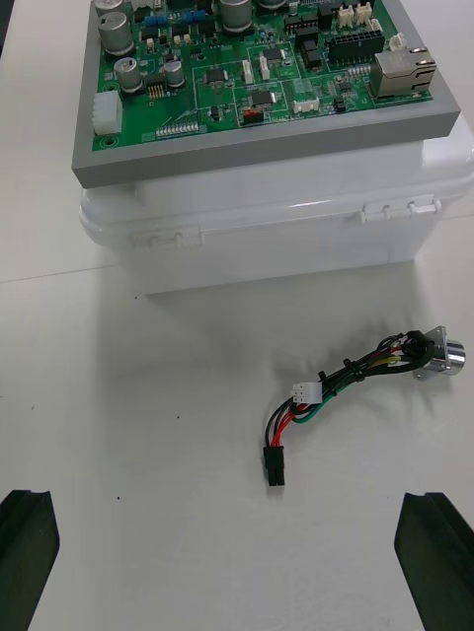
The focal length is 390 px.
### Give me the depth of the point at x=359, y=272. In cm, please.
Around 32.9 centimeters.

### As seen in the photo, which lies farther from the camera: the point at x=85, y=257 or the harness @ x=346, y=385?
The point at x=85, y=257.

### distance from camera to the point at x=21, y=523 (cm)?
Around 8.0 centimeters.

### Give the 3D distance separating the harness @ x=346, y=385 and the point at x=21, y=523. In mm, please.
Around 228 millimeters.

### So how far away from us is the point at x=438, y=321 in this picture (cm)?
Around 30.4 centimeters.

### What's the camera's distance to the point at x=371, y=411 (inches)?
Around 11.0 inches.

